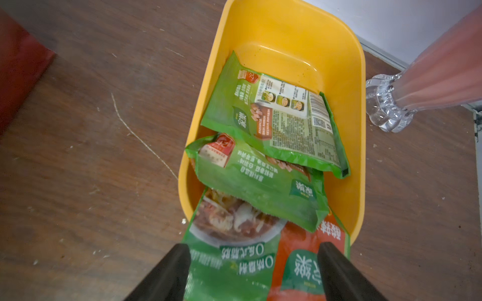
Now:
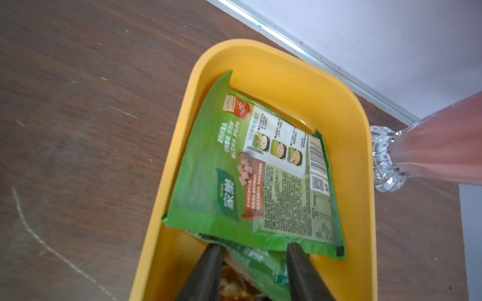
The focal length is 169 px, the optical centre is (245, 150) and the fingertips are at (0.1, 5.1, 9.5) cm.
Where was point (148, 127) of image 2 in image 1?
[191, 63]
